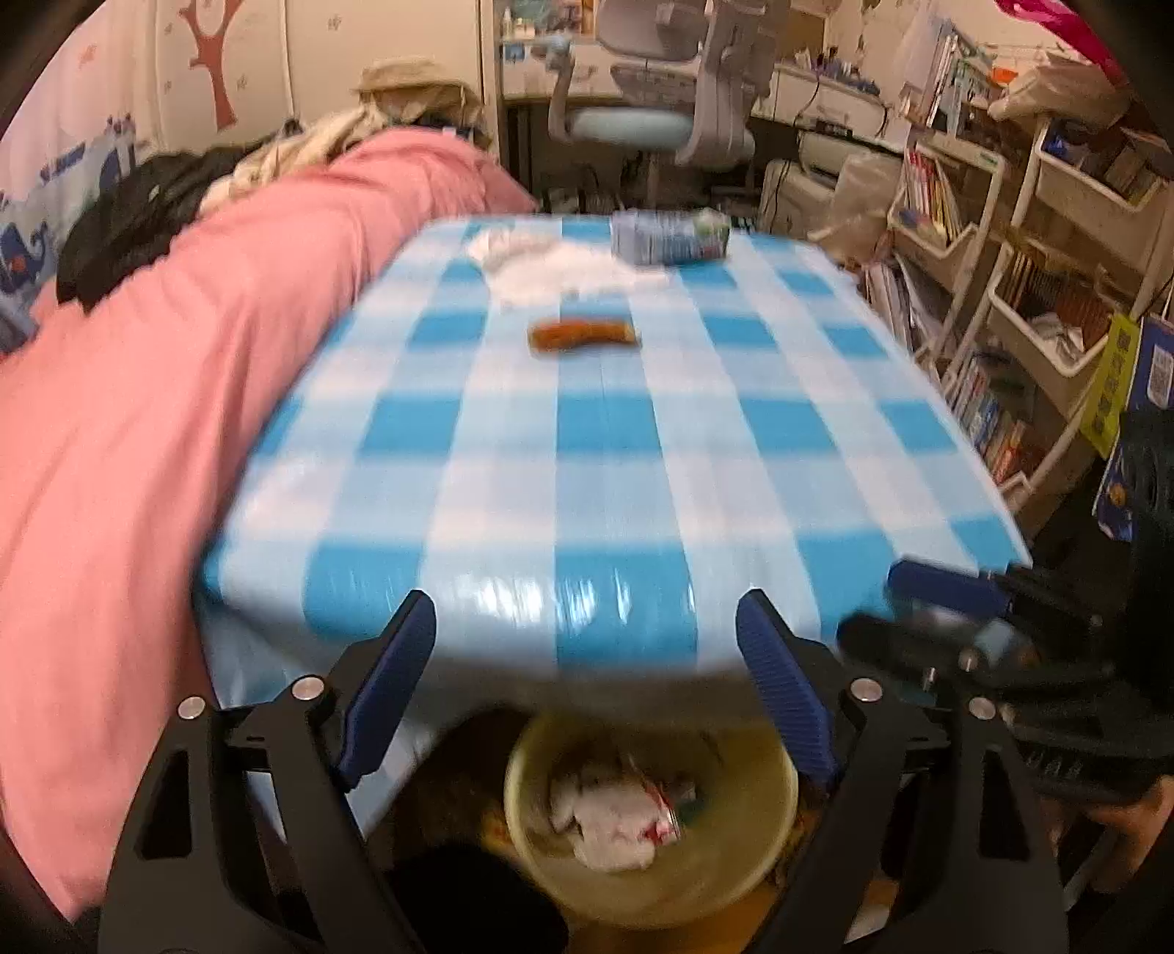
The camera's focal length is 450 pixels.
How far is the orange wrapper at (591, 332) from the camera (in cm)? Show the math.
Real size ~ 7.4 cm
Edge pixels: (528, 339), (633, 328)
Size in the image = sqrt((633 - 528)**2 + (339 - 328)**2) = 106 px
Distance from the camera = focal length * real size / size in the image = 450 * 7.4 / 106 = 31.4 cm
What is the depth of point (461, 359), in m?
0.292
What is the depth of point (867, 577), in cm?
18.1
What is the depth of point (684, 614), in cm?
17.3
